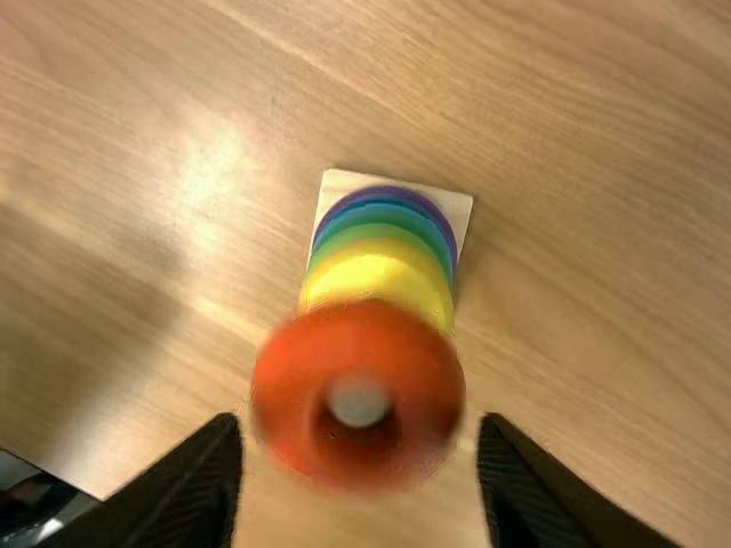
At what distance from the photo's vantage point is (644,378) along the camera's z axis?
278 millimetres

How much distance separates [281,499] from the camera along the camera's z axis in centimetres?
31.7

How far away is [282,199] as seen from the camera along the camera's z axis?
0.876ft

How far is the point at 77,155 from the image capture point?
0.883 ft

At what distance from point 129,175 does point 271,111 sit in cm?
9.7

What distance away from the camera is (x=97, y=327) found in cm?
29.5

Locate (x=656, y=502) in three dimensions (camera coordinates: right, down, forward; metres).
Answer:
(0.202, 0.155, 0.298)

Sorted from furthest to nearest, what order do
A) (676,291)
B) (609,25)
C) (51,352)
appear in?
1. (51,352)
2. (676,291)
3. (609,25)

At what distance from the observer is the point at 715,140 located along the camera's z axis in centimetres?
24.3

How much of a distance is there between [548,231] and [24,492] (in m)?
0.424

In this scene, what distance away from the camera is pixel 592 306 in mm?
269

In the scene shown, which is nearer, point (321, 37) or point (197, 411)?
point (321, 37)

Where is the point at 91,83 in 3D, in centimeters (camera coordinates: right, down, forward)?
(-15.7, -11.4, 25.9)

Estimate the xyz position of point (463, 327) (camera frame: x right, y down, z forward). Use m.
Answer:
(0.066, 0.032, 0.278)

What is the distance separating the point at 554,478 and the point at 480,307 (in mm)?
216

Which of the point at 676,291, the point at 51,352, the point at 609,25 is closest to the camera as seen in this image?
the point at 609,25

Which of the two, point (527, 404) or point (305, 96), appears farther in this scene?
point (527, 404)

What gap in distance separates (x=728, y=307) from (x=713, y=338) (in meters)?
0.021

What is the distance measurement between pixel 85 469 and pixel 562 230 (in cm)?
36.8

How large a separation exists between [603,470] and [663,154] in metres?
0.206

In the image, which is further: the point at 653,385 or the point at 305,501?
the point at 305,501

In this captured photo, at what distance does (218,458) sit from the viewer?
0.265ft

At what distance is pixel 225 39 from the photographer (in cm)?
24.8
